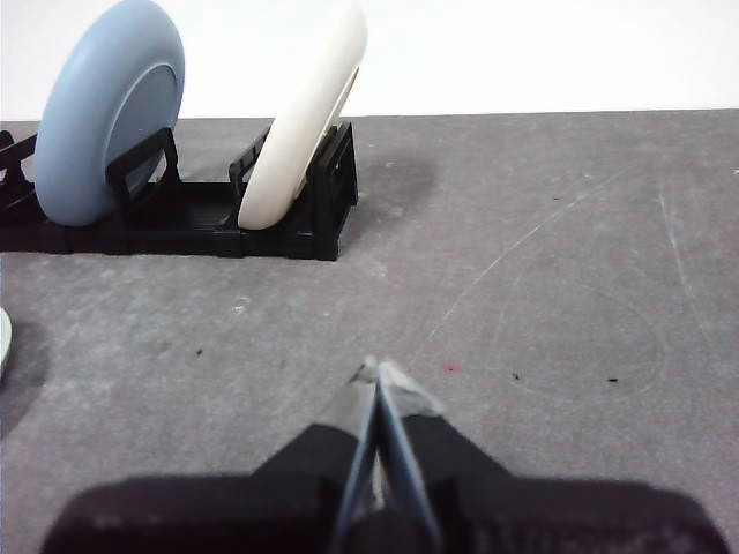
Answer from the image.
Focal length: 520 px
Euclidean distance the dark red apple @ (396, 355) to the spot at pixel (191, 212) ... Dark red apple not visible
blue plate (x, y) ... (110, 110)
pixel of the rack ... (290, 225)
